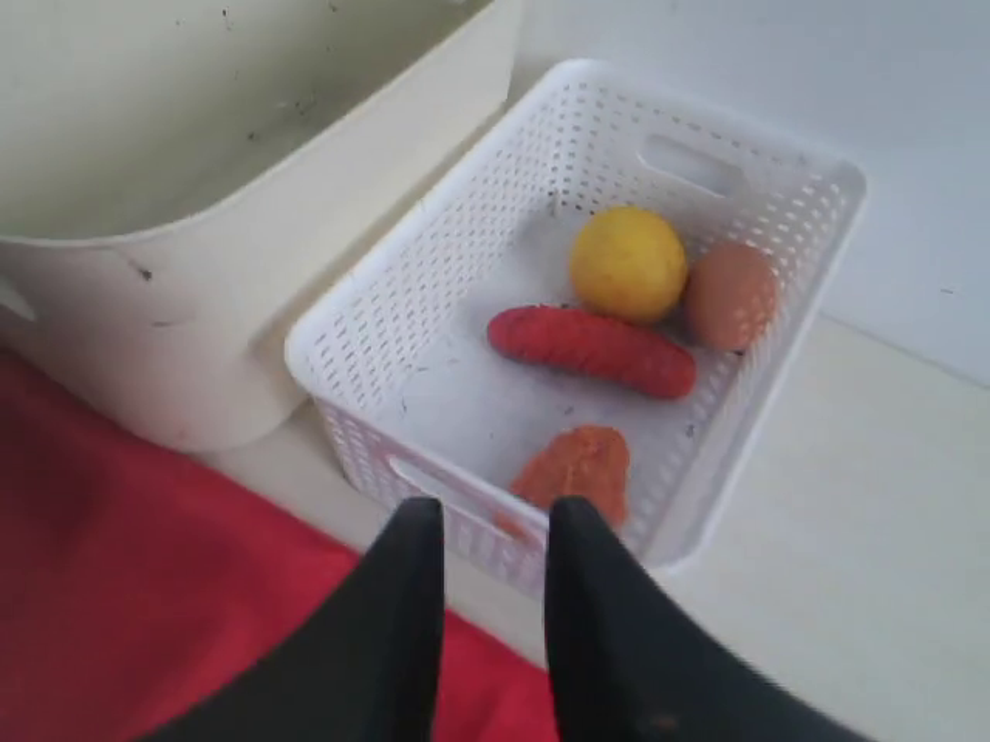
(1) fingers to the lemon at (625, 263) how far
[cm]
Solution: Around 23.4 cm, I'd say.
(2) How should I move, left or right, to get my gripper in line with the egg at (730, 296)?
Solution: Right, I think.
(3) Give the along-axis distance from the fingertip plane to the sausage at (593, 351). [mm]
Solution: Something like 209 mm.
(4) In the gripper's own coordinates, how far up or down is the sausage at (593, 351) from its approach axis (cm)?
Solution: You'd move 4.9 cm down.
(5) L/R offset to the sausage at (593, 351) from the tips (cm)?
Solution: Best guess: 4.7 cm right.
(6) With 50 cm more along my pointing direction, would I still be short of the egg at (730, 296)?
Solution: No.
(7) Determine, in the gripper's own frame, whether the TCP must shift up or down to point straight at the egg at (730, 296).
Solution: It's down.
